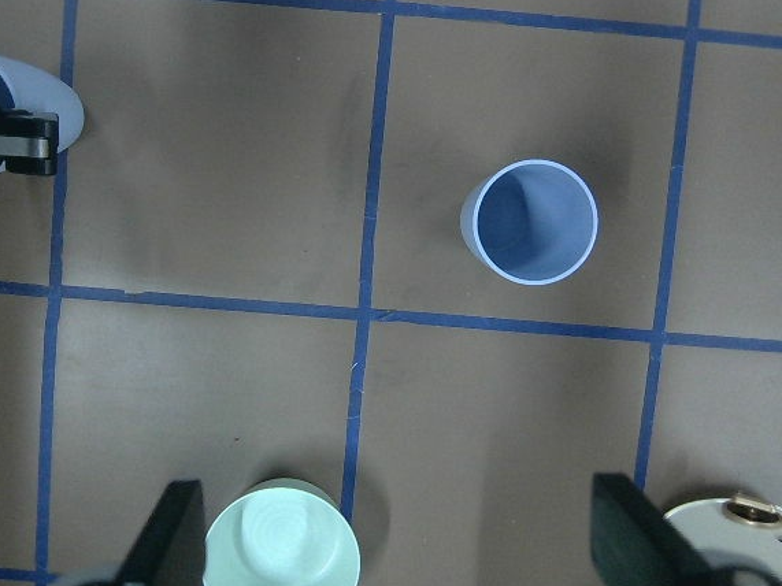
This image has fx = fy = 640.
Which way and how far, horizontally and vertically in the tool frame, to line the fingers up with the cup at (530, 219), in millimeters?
right by 129 / up by 53
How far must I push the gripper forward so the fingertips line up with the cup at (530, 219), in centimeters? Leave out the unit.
34.0
